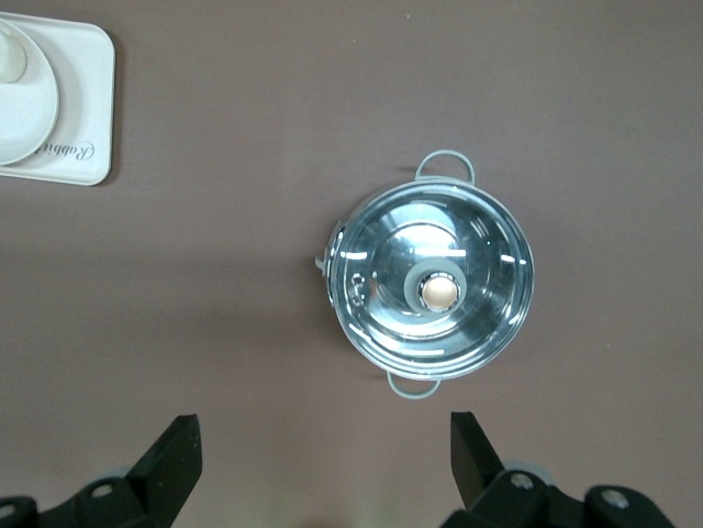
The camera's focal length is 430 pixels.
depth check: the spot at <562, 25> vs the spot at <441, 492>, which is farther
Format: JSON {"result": "spot at <441, 492>"}
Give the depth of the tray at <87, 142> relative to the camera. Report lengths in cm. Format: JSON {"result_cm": 61.7}
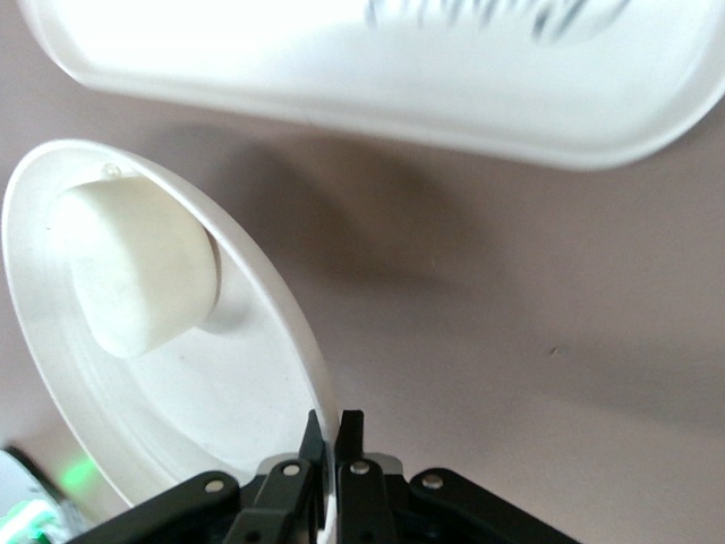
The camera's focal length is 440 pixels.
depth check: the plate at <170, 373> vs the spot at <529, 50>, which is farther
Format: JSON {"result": "plate at <170, 373>"}
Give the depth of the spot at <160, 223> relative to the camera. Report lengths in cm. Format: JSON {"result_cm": 17.3}
